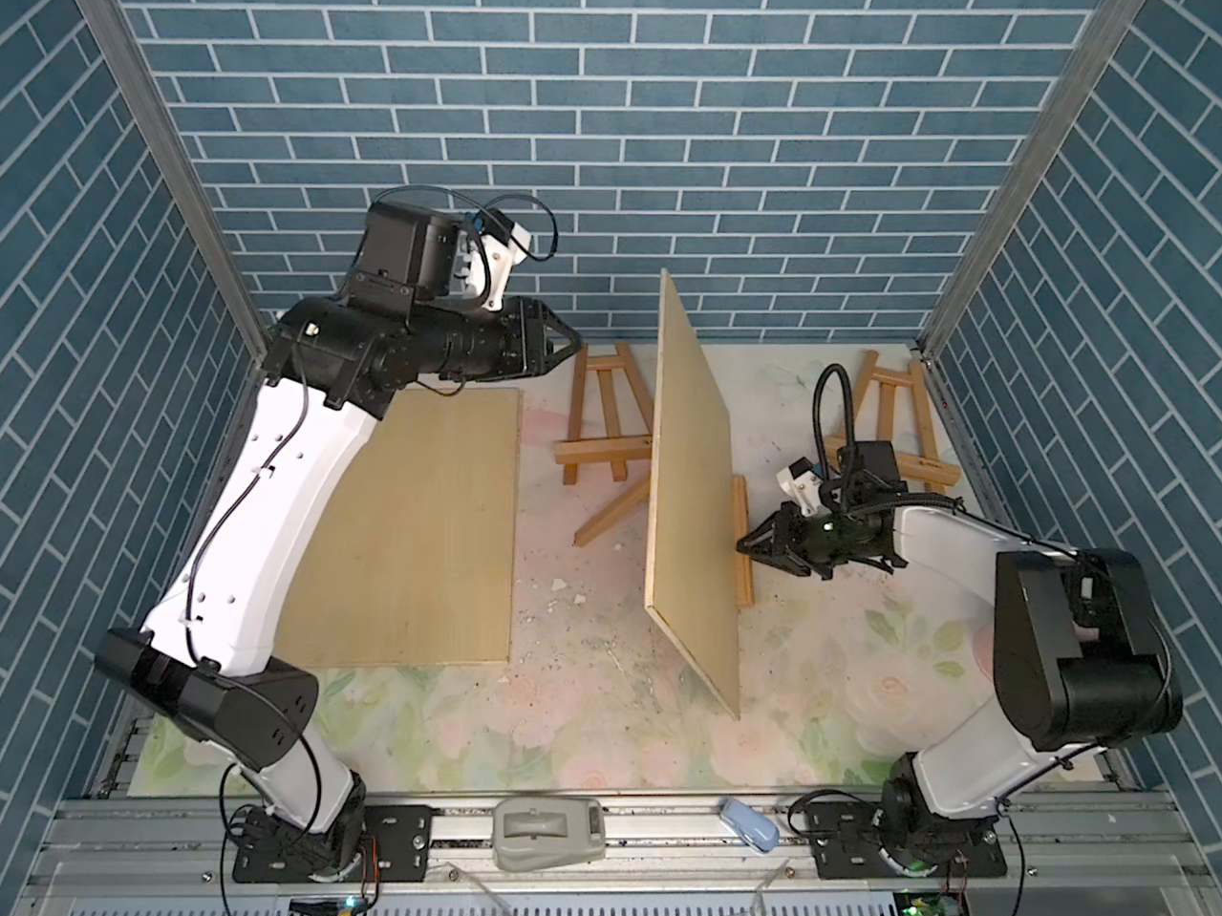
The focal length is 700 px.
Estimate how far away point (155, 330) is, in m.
0.963
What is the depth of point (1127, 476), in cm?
83.5
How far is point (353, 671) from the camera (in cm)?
87.2
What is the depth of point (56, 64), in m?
0.774
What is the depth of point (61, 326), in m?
0.781
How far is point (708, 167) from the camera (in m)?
1.004
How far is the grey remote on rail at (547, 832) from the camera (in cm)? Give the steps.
Physical size ≈ 7.4 cm
Opposite edges: (547, 795), (547, 868)
Size in pixels = 868 - 795 = 73 px
Depth = focal length · physical size / size in pixels = 700 · 7.4 / 73 = 71.0 cm
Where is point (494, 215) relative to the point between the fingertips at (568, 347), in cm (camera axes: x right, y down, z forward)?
-6.4, -10.9, -6.3
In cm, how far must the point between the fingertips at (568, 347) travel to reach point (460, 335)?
14.4
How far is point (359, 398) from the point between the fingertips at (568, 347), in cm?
26.1
